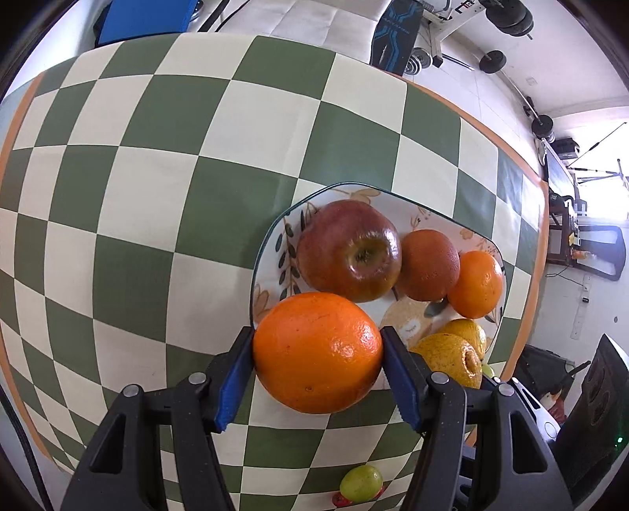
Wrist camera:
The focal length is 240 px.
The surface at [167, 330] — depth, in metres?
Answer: approx. 0.160 metres
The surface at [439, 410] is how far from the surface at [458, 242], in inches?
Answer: approx. 7.1 inches
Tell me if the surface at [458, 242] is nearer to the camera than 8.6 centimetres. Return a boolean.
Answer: false
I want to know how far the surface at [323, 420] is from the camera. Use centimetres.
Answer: approx. 20.6 centimetres
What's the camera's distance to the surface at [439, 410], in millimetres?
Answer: approx. 56 millimetres
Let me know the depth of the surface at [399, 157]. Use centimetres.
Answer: approx. 19.1 centimetres
